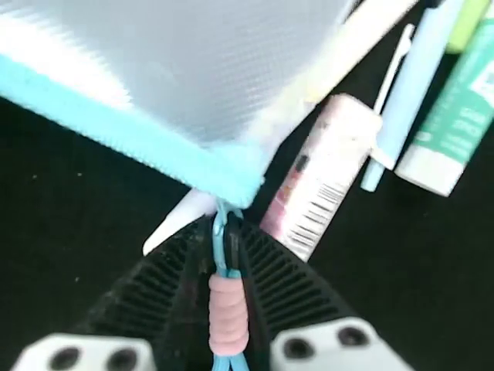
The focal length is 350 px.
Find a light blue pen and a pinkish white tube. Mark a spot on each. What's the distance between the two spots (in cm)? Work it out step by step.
Light blue pen: pixel (408, 93), depth ≈ 12.9 cm
Pinkish white tube: pixel (324, 175), depth ≈ 11.7 cm
Difference in the image plane ≈ 4.5 cm
Depth difference = 12.9 - 11.7 = 1.2 cm
Straight-line distance = √(difference in the image plane² + depth difference²) = √(4.5² + 1.2²) = 4.7 cm
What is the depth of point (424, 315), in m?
0.156
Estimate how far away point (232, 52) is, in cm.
12.1
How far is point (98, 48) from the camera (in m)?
0.112
